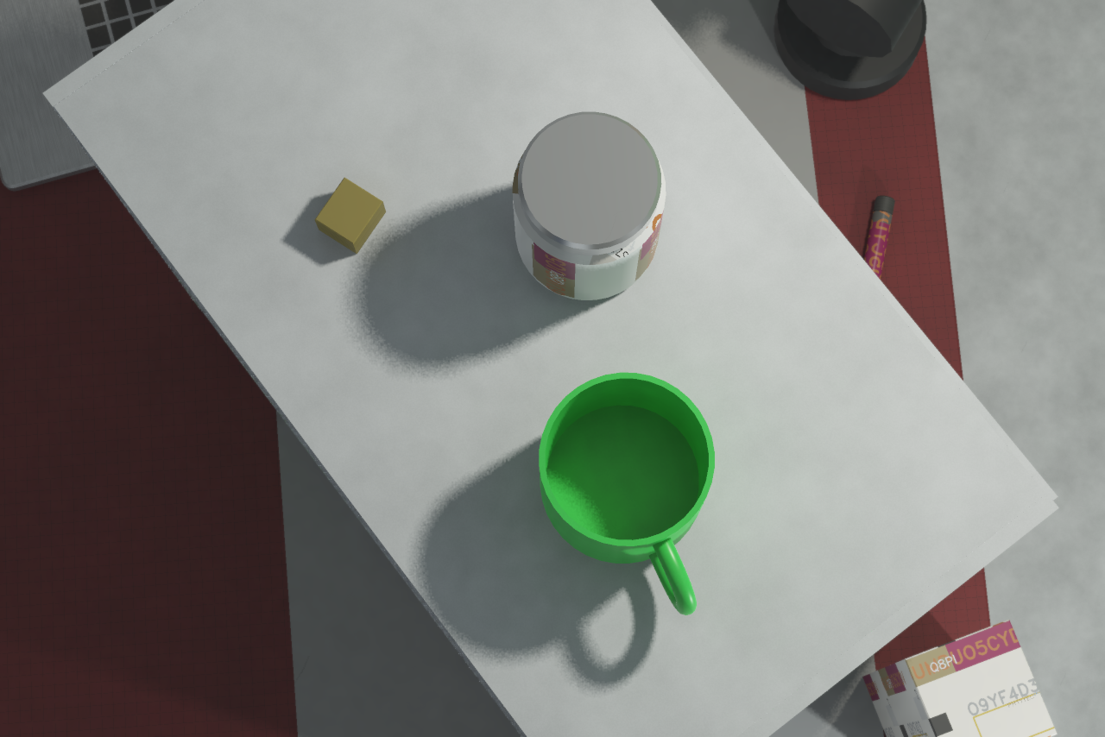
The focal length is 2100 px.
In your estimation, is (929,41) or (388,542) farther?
(929,41)

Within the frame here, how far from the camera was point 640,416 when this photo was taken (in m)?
1.102

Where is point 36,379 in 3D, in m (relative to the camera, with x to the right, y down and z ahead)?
(-0.394, 0.008, 1.607)

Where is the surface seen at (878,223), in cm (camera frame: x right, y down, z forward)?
(25.0, -11.2, 161.5)

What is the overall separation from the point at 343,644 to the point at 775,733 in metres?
0.327

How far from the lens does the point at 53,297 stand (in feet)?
5.314

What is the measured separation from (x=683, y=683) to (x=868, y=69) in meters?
0.690

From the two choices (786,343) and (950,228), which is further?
(950,228)

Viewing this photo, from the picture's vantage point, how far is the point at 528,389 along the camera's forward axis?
3.640 feet

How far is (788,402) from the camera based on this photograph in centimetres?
110.8

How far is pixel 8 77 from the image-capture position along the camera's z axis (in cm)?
164.3

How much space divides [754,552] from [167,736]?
628 mm

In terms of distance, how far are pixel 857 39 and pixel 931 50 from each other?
79.7 cm

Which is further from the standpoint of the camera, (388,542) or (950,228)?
(950,228)

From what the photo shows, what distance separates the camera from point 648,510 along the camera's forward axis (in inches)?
43.00

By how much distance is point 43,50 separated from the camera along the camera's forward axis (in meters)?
1.647

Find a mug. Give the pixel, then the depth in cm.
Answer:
(628, 474), 109.6 cm

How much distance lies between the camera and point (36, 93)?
1.640m
